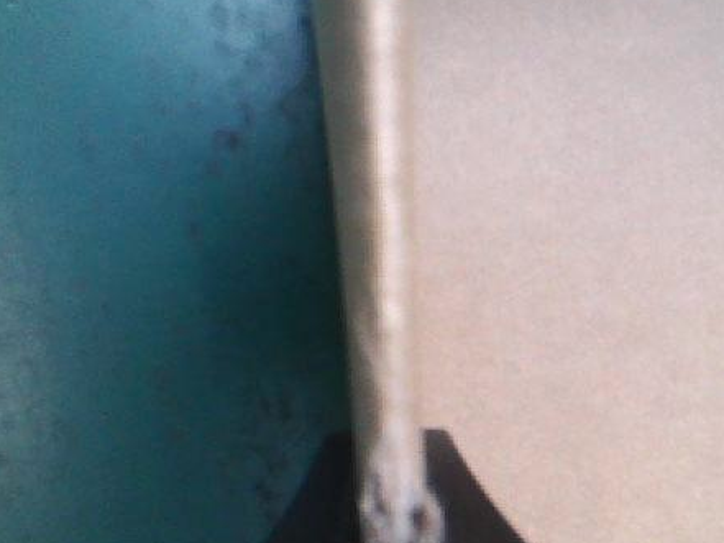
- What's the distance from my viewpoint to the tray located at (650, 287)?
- 17.8 cm
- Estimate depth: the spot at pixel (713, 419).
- 18.6 cm
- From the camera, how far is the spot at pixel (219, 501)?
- 17.7 cm
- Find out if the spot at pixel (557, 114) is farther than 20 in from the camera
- no
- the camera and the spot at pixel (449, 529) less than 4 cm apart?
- no
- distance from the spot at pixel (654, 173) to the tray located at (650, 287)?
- 2.5 cm
